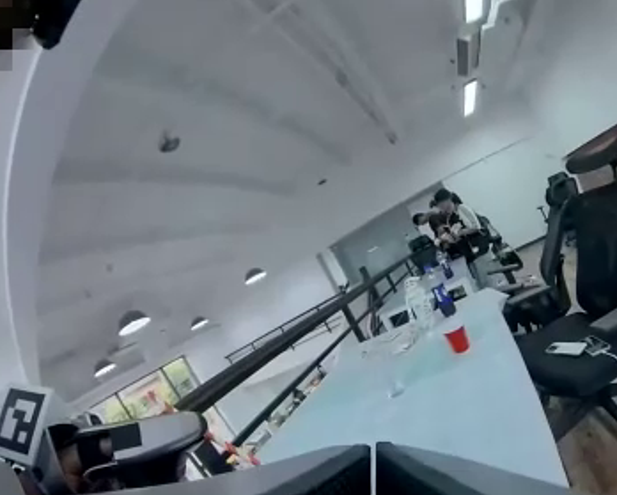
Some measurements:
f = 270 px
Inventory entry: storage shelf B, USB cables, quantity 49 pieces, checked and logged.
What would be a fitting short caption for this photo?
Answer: Tilted view of an office table
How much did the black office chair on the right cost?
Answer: The photo can't tell us what the chair cost.
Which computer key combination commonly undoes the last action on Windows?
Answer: Ctrl + Z
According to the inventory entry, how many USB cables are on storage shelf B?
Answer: The entry lists 49 pieces.
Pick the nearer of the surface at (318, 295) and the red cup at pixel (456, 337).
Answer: the red cup at pixel (456, 337)
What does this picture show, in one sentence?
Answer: It shows a tilted wide-angle view of an indoor workspace with a long pale table, black office chairs, a dark railing, hanging lamps and people in the background.
